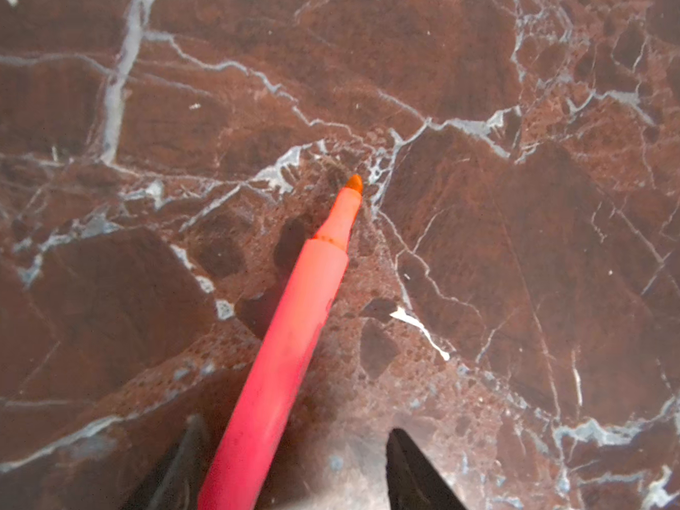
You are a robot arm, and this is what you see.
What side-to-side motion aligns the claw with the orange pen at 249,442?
1.1 cm left
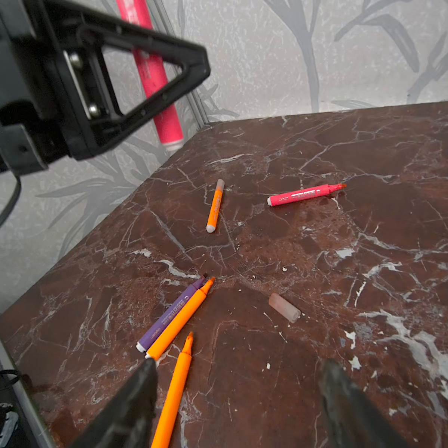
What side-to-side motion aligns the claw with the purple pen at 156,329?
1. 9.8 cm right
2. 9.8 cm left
2.
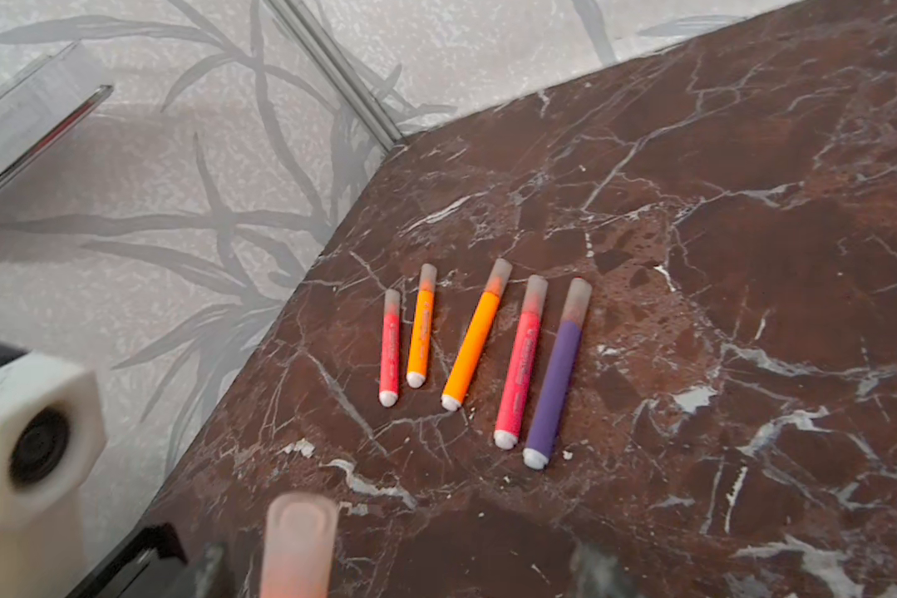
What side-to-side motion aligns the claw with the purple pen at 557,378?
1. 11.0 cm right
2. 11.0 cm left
1.
